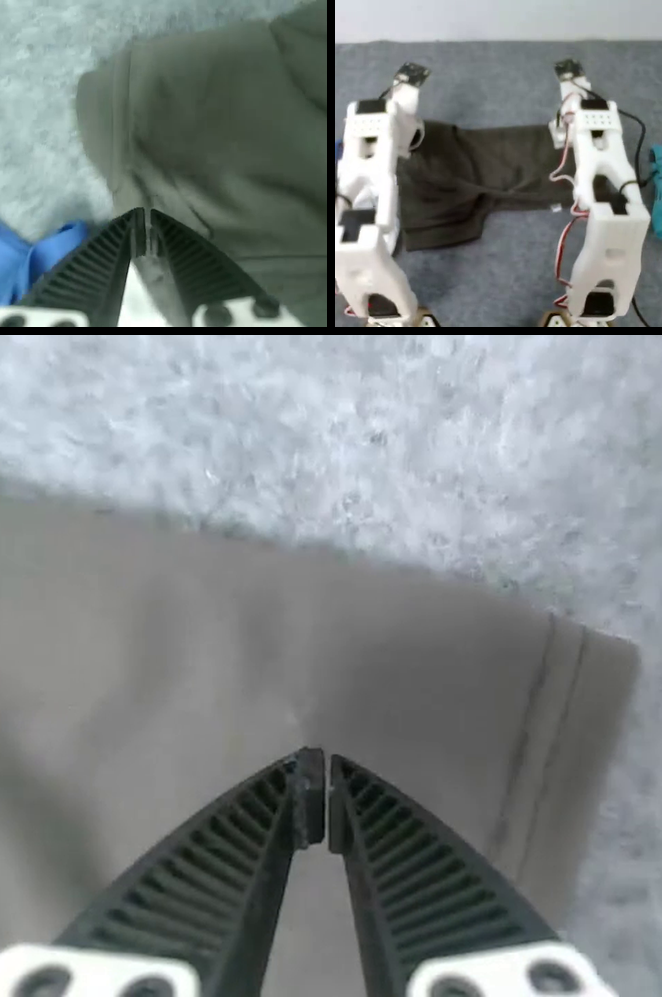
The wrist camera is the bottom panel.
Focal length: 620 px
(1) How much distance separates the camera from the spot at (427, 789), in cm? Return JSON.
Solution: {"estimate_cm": 13.7}
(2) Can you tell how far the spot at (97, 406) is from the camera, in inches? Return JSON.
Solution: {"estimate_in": 5.3}
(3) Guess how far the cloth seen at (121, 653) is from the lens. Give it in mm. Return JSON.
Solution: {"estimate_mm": 138}
